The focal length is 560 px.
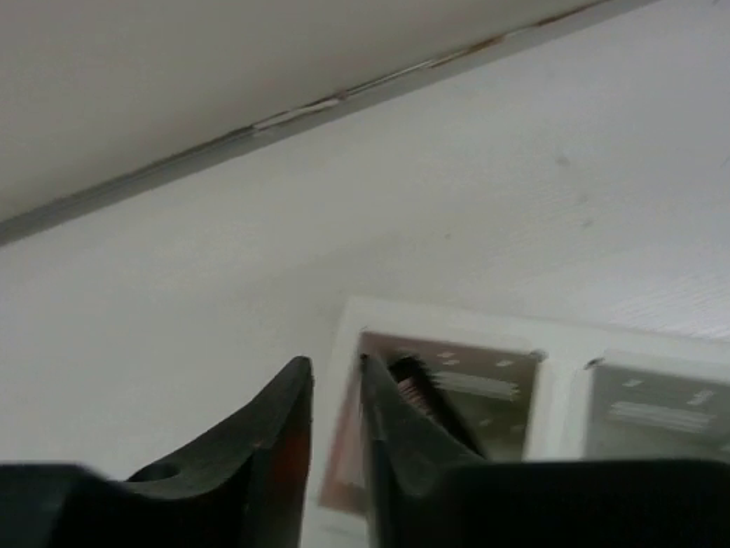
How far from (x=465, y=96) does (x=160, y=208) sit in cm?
28.1

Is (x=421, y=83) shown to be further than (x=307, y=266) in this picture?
Yes

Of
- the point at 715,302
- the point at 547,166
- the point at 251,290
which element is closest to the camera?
the point at 715,302

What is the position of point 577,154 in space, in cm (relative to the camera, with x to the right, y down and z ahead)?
(14.9, -8.3, 39.2)

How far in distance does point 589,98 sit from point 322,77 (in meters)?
0.222

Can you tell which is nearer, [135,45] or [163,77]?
[135,45]

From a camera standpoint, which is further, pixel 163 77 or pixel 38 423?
pixel 163 77

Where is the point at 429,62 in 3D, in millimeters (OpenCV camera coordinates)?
(55, -182, 484)

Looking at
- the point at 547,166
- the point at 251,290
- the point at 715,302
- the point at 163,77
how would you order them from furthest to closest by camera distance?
1. the point at 163,77
2. the point at 251,290
3. the point at 547,166
4. the point at 715,302

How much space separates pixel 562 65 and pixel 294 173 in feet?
0.743

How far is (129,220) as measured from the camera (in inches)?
19.72

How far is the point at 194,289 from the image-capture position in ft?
1.444

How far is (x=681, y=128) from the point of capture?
0.378 m

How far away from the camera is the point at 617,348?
0.200 meters

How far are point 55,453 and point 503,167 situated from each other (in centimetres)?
39.8

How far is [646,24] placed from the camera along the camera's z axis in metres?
0.427

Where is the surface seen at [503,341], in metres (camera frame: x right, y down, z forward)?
(0.053, 0.026, 0.212)

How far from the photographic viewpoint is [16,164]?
0.512 meters

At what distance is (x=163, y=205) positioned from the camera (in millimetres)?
496

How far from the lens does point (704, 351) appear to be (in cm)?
19.1

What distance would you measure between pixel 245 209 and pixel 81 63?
172 mm

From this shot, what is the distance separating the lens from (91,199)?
0.533m

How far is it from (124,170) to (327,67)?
225 millimetres
